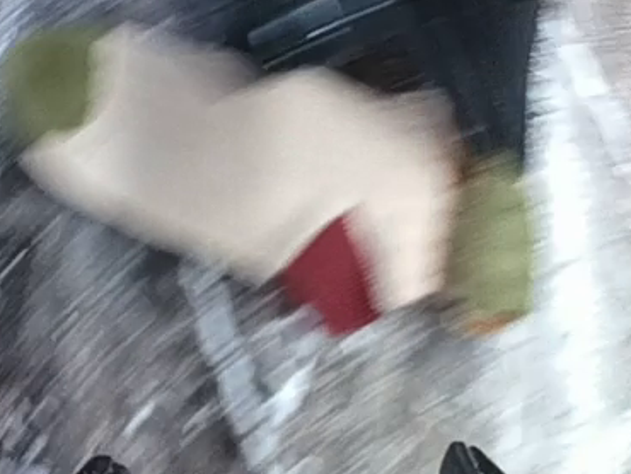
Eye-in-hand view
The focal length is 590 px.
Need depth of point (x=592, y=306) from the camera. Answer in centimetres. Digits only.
20.0
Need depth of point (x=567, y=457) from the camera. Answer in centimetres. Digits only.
19.1
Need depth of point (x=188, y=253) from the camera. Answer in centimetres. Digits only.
21.4
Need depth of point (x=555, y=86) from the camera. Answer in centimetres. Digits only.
21.5
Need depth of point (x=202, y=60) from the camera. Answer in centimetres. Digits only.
22.6
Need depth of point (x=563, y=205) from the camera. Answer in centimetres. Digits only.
20.7
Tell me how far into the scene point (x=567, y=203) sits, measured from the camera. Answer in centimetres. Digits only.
20.7
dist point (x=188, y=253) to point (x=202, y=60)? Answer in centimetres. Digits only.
7.8
